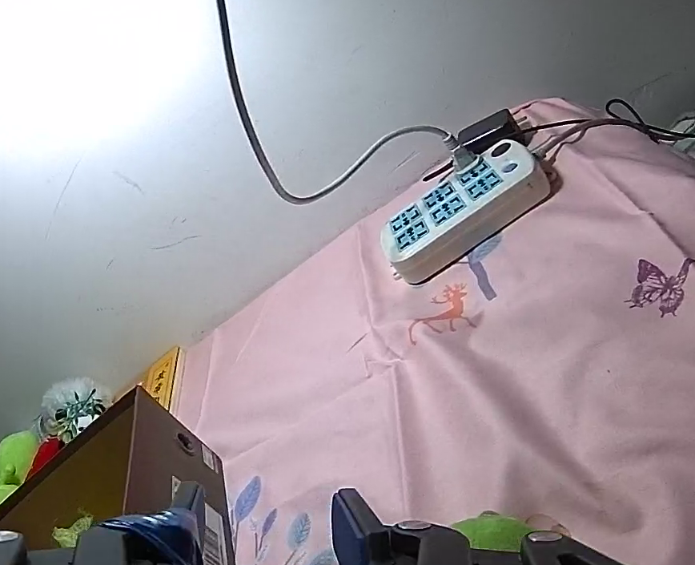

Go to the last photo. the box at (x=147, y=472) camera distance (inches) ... 16.1
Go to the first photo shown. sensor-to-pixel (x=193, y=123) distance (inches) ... 26.7
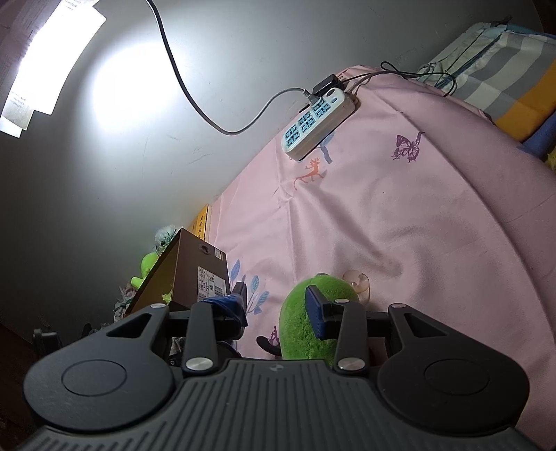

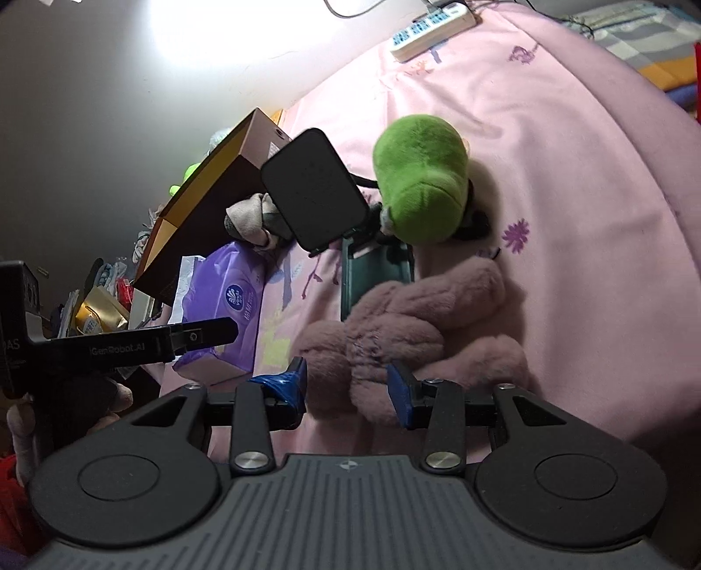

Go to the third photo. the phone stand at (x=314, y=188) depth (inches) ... 9.3
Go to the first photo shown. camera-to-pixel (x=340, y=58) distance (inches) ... 26.2
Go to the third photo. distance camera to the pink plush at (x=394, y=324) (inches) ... 7.6
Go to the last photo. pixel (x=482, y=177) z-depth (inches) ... 9.9
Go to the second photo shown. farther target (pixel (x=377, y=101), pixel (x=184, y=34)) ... pixel (x=184, y=34)
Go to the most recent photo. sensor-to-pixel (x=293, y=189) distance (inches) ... 9.6
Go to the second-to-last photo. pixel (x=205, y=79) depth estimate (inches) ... 22.1
